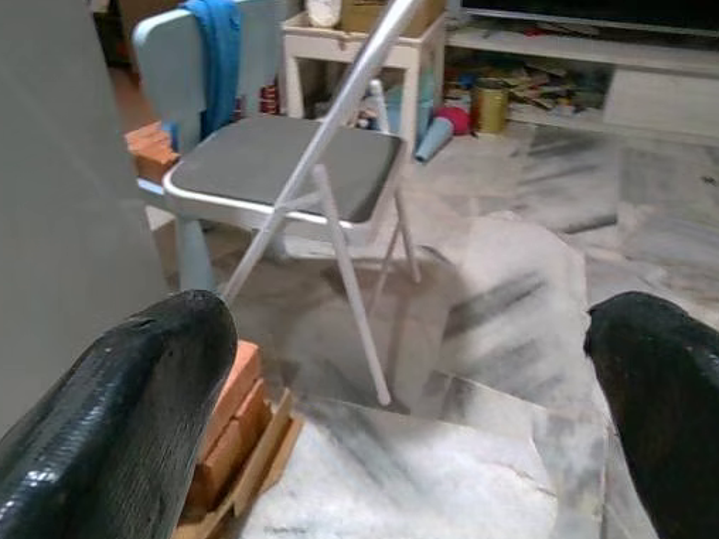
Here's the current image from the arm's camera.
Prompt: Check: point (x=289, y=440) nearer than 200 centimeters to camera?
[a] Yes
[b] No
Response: a

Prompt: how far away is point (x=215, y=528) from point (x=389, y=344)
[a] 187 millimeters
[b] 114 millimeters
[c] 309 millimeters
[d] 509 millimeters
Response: d

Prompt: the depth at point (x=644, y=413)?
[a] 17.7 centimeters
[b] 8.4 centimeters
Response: b

